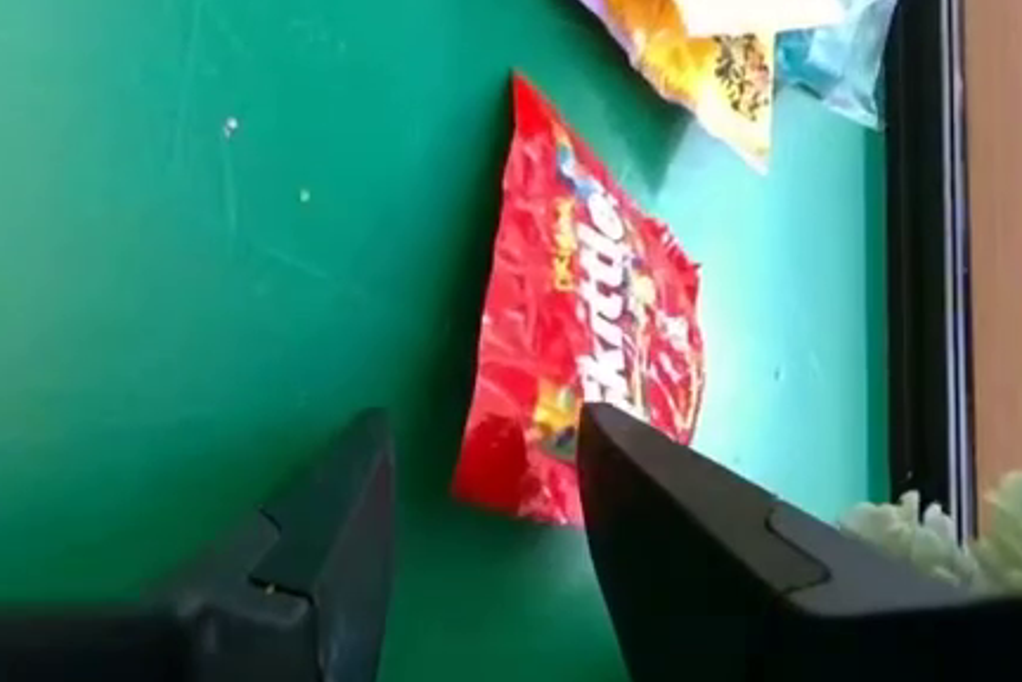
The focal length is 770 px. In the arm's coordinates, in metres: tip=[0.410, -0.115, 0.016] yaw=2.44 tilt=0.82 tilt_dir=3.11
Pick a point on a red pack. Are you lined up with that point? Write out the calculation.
Red pack: at (580, 335)
Where the gripper would land, going straight down: (390, 444)
Gap right in the picture: about 0.031 m
Gap up in the picture: about 0.019 m
Picture right, in the arm's axes = (cos(yaw), sin(yaw)) = (cos(2.44), sin(2.44)) = (-0.764, 0.645)
Picture up, in the arm's axes = (-sin(yaw), cos(yaw)) = (-0.645, -0.764)
Move = gap right * picture right + gap up * picture up = 0.031 * (-0.764, 0.645) + 0.019 * (-0.645, -0.764) = (-0.036, 0.005) m
Target = tip + move = (0.410, -0.115) + (-0.036, 0.005) = (0.374, -0.110) m
Length of the move = sqrt((-0.036)^2 + 0.005^2) = 0.036 m
Lined up (within 0.02 m)? 0.036 >= 0.02, so no
